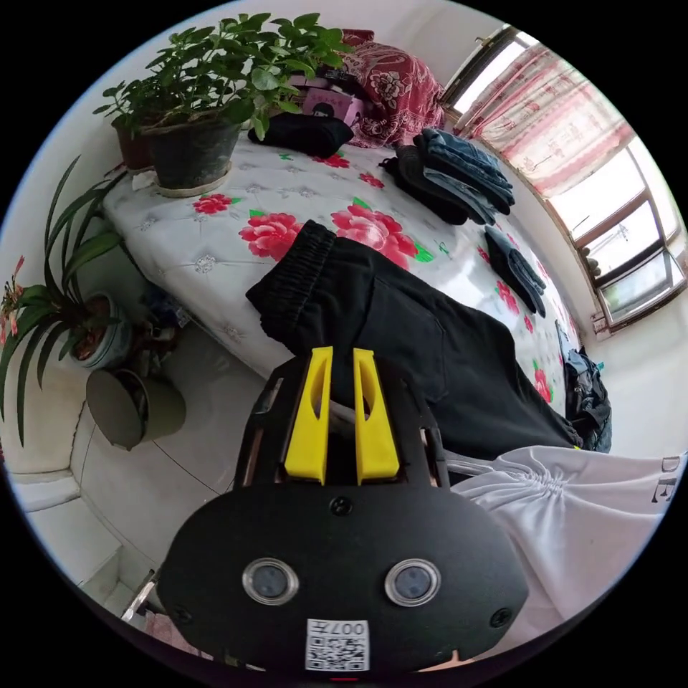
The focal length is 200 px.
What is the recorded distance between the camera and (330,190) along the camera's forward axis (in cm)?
43.8

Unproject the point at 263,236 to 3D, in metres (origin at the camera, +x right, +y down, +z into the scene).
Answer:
(-0.159, -0.211, 0.326)

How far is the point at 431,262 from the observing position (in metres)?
0.486

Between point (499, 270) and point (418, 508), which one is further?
point (499, 270)

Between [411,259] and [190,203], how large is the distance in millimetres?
534

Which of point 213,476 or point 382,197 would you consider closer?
point 382,197

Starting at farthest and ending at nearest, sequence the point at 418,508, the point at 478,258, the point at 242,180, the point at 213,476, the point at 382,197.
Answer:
the point at 213,476 → the point at 478,258 → the point at 382,197 → the point at 242,180 → the point at 418,508

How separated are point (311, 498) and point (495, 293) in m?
0.819

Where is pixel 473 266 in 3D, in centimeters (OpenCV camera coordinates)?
(43.8, -28.6, 59.1)

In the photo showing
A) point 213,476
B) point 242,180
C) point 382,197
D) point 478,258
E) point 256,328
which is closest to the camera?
point 256,328

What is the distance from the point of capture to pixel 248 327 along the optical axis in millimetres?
283

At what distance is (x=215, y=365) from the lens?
3.407 ft

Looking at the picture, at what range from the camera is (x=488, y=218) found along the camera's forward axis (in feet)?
1.770

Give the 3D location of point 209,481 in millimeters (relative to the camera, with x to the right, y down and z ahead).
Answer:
(-777, 743, 825)

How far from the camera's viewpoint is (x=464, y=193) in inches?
19.30

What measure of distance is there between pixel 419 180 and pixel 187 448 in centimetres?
162.7

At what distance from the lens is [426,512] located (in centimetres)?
4.4

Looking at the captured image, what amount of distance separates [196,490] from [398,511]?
1.362m

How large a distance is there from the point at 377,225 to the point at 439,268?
0.204 m

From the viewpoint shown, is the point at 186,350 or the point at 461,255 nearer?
the point at 461,255

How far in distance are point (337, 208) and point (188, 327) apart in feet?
3.727

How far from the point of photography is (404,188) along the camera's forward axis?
1.890ft

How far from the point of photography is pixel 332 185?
17.75 inches
